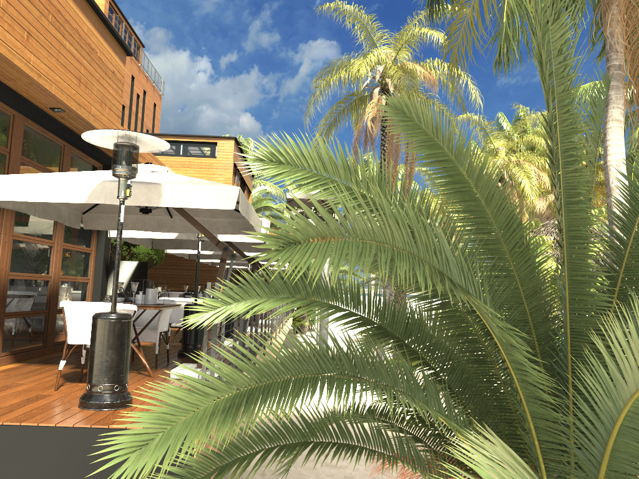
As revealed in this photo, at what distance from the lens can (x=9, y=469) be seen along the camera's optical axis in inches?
145

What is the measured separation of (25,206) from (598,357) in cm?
555

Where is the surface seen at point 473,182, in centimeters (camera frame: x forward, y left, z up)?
(400, -111, 34)

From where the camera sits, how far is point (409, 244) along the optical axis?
2.47 m

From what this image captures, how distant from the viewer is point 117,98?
9015mm

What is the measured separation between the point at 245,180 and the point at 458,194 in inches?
927

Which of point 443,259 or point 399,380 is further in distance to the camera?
point 399,380

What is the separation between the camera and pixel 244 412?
2.46 meters

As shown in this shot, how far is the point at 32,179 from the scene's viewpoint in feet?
16.4

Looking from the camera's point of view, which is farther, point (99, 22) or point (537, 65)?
point (99, 22)

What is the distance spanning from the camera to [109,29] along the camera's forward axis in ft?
27.7

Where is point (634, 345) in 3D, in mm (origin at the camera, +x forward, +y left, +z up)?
(2255, -1286, -477)

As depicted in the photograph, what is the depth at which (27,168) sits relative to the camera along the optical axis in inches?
258

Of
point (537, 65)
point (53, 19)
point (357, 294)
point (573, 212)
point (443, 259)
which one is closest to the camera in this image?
point (443, 259)

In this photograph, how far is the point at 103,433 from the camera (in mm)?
3724

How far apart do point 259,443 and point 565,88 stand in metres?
2.49

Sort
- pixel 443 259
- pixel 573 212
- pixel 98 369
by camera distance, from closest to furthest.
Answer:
1. pixel 443 259
2. pixel 573 212
3. pixel 98 369

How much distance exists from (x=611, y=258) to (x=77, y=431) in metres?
3.61

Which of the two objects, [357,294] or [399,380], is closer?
[399,380]

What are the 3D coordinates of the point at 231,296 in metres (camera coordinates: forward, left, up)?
(4.02, 0.64, -0.49)

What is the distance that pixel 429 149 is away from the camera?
421cm

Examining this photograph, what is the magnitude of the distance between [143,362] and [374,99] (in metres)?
15.4

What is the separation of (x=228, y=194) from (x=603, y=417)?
136 inches
